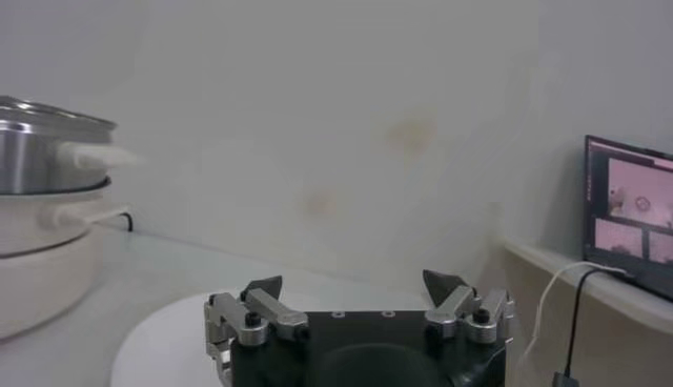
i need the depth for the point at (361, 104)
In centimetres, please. 68.1 centimetres
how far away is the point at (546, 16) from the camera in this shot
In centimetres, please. 67.5 centimetres
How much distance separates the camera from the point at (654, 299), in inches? 18.1 inches
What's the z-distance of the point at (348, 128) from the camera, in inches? 27.0 inches
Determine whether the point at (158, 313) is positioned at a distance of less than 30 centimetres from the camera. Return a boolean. false
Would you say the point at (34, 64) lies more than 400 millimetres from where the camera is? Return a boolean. true
